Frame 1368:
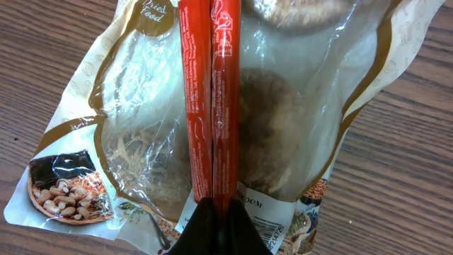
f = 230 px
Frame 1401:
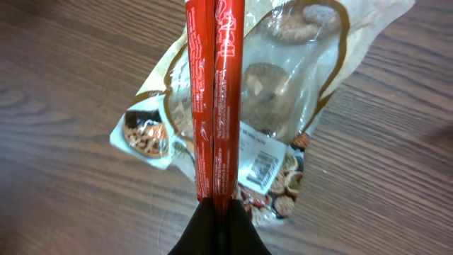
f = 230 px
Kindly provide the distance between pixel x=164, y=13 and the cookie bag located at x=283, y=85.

0.126 m or so.

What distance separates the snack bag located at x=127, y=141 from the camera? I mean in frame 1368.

Around 0.101 m.

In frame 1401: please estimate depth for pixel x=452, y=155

It's 0.157 m away.

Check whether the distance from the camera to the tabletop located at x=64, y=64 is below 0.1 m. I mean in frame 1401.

No.

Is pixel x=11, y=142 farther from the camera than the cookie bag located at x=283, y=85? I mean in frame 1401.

Yes.

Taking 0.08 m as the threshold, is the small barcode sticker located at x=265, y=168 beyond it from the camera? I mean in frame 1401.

Yes.

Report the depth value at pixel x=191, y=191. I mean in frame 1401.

Roughly 0.203 m from the viewpoint.

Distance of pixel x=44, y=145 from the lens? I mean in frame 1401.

Estimated at 0.241 m.

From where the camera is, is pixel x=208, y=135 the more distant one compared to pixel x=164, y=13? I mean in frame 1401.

No.

